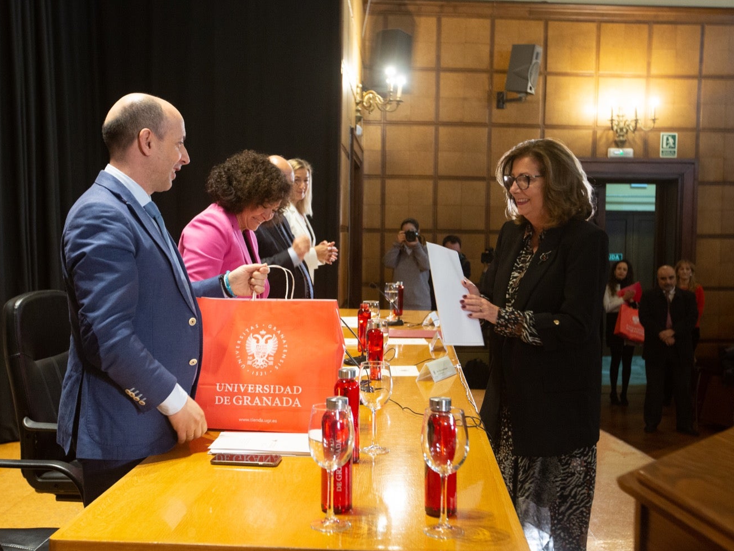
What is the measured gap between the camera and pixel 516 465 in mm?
2050

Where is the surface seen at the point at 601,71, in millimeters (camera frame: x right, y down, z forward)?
(2598, -2260, 7548)

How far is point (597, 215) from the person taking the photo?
7.54 m

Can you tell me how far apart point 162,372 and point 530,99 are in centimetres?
685

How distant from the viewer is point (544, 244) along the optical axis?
2.03 metres

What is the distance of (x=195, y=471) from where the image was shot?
1350 mm

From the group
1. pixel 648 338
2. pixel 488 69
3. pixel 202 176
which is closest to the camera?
pixel 202 176

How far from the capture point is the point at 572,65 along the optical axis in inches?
296

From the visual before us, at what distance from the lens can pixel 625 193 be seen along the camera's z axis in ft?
32.8

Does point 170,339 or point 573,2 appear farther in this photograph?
point 573,2

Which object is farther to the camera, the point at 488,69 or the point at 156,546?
the point at 488,69

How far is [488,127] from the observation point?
7.51 m

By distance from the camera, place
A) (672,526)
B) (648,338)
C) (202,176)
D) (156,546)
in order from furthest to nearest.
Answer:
(648,338)
(202,176)
(156,546)
(672,526)

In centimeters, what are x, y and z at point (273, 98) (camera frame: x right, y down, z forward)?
(-62, -117, 445)

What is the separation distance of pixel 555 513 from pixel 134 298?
135 centimetres

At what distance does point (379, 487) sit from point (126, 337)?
59cm

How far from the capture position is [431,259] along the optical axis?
2056 mm

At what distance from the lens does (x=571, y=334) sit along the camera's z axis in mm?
1924

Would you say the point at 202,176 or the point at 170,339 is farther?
the point at 202,176

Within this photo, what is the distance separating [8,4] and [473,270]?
5.20 m

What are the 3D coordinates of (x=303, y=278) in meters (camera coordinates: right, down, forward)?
(-0.30, 0.02, 3.17)

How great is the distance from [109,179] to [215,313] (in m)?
0.38

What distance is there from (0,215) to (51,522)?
5.74ft
